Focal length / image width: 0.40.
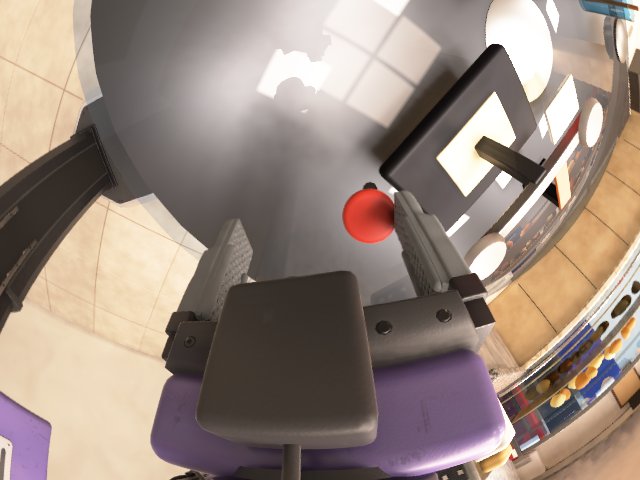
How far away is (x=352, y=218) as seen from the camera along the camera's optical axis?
0.532 feet

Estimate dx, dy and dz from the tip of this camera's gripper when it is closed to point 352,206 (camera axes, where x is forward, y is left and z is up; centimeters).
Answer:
(0.2, -2.2, 1.1)

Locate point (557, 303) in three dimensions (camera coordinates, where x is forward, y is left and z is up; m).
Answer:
(1.810, -2.497, -0.668)

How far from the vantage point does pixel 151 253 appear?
3.882ft

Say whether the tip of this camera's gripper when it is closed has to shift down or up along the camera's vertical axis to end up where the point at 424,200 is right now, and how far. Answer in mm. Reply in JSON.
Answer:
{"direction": "up", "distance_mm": 47}

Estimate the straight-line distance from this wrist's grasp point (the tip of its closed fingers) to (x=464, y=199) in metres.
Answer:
0.31

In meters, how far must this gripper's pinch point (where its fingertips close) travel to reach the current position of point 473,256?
0.18

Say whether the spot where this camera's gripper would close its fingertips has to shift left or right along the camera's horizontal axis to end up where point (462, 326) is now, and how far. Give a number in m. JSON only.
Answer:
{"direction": "right", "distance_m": 0.040}

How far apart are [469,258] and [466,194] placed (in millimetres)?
161

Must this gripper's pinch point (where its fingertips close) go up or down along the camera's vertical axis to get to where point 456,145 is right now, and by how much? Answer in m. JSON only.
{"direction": "up", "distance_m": 0.117}

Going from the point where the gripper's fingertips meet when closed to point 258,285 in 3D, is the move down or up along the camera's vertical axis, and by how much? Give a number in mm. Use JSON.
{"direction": "down", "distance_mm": 21}

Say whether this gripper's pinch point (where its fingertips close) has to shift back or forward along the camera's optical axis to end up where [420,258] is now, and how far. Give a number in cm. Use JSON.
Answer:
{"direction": "back", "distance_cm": 5.7}

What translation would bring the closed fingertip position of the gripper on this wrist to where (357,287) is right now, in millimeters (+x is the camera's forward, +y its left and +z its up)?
(-105, -9, -20)

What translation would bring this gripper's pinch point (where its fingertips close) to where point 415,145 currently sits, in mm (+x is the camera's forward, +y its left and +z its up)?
(134, -121, 108)

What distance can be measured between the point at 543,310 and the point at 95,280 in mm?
3918

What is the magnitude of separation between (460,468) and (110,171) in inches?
101.08

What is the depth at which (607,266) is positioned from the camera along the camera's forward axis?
1420mm

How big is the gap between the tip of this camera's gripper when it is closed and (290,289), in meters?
0.11

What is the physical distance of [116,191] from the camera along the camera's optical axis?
2.352 feet

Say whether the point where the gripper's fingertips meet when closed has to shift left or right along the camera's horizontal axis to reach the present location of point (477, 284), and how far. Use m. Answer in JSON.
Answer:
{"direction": "right", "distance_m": 0.057}
